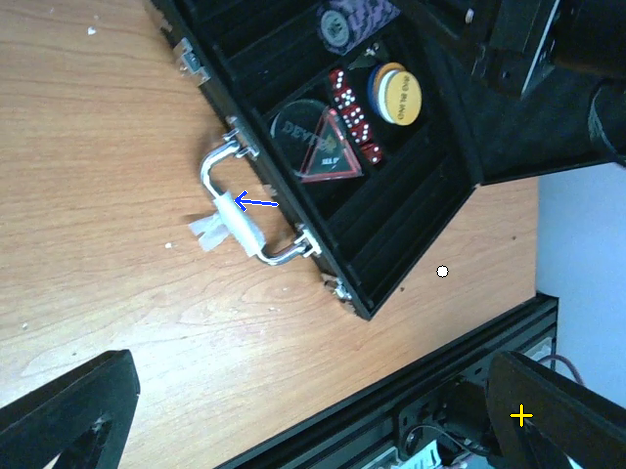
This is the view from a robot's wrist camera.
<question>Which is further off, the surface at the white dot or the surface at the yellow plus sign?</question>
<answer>The surface at the white dot.</answer>
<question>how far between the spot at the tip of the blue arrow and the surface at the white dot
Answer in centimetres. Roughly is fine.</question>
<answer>28cm.</answer>
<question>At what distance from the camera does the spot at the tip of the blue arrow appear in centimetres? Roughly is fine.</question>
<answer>29cm.</answer>
